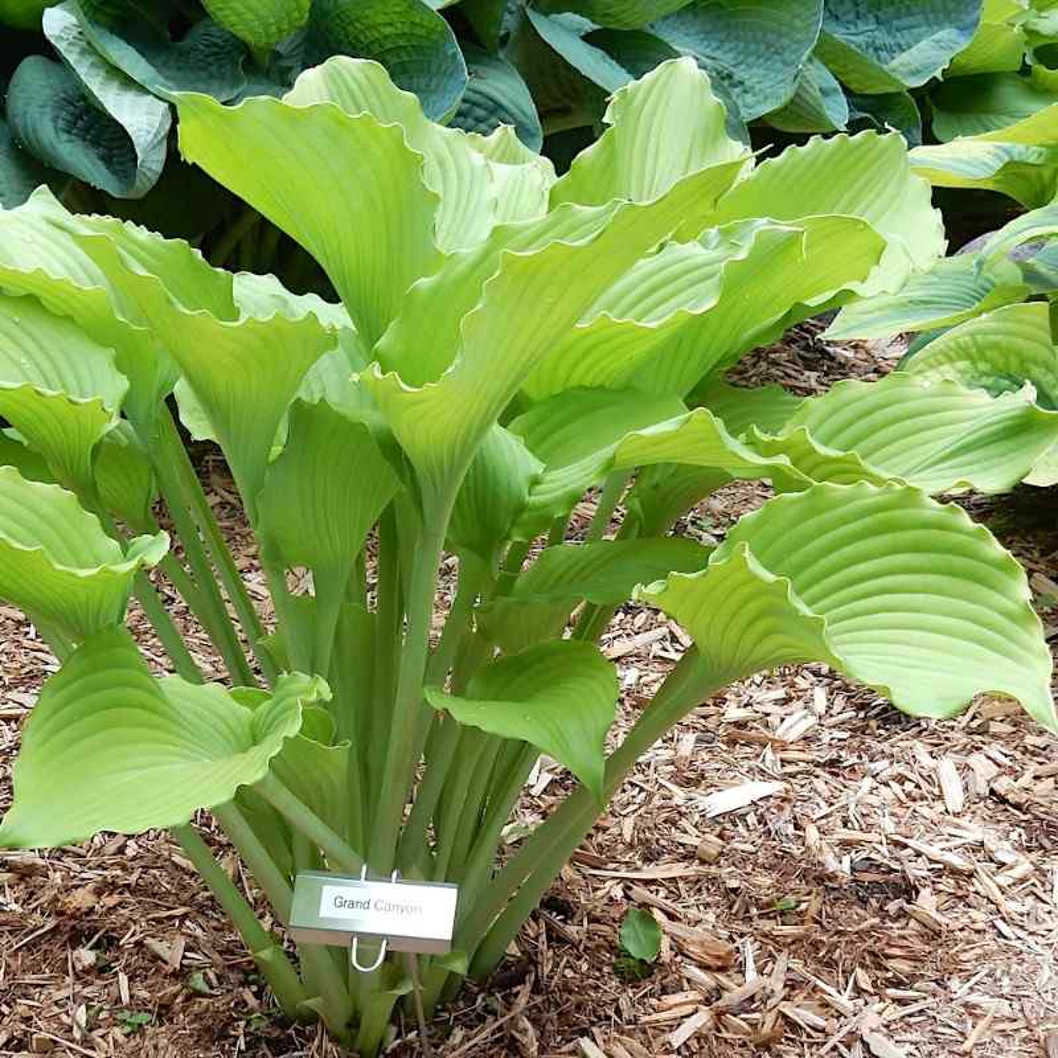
est. length of the white plant tag (inches): 3.6
